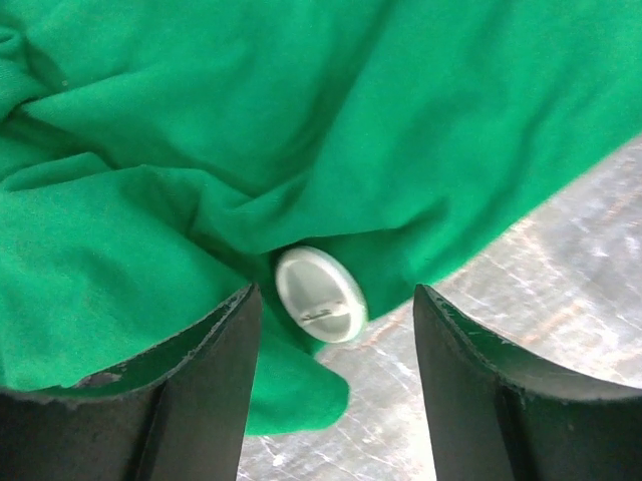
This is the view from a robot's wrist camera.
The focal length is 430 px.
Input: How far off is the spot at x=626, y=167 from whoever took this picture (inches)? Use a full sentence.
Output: The range from the camera to the spot at x=626, y=167 is 6.3 inches.
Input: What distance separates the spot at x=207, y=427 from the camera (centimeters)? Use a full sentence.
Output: The estimated depth of the spot at x=207, y=427 from the camera is 8.8 centimeters.
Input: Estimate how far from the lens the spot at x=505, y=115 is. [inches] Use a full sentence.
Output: The camera is separated from the spot at x=505, y=115 by 5.9 inches.
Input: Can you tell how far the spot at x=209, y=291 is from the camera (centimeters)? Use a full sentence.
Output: The camera is separated from the spot at x=209, y=291 by 14.7 centimeters.
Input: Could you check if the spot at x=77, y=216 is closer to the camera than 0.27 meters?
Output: yep
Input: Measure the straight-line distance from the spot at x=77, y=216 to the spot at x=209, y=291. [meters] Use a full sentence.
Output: Measured point to point, the spot at x=77, y=216 and the spot at x=209, y=291 are 0.046 meters apart.
